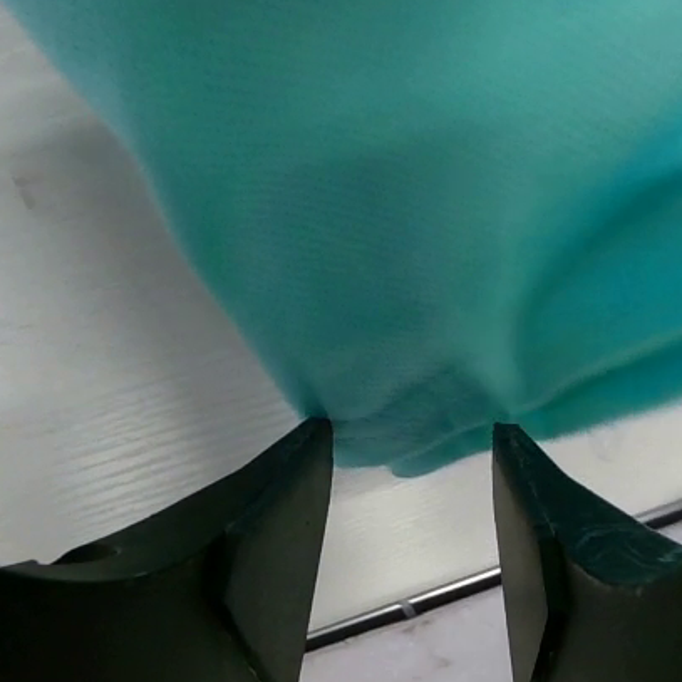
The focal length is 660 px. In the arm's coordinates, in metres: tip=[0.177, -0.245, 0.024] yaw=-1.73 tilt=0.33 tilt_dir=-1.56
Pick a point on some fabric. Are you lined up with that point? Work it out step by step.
Fabric: pixel (552, 193)
Going straight down, the gripper lands at: (401, 414)
Offset right in the picture ≈ 0.031 m
Offset up in the picture ≈ 0.054 m
Picture right, in the arm's axes = (cos(yaw), sin(yaw)) = (cos(-1.73), sin(-1.73)) = (-0.159, -0.987)
Picture up, in the arm's axes = (-sin(yaw), cos(yaw)) = (0.987, -0.159)
Move = offset right * picture right + offset up * picture up = 0.031 * (-0.159, -0.987) + 0.054 * (0.987, -0.159) = (0.048, -0.039) m
New position = tip + move = (0.177, -0.245) + (0.048, -0.039) = (0.225, -0.284) m
Distance to move = sqrt(0.048^2 + (-0.039)^2) = 0.062 m
Lined up (within 0.02 m)? 0.062 >= 0.02, so no
